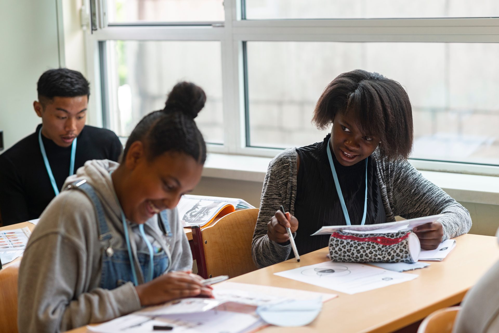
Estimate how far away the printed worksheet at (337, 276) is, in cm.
312.5
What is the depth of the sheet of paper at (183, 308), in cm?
288.7
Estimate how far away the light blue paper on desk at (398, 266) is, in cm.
319.1
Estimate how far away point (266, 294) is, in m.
2.997
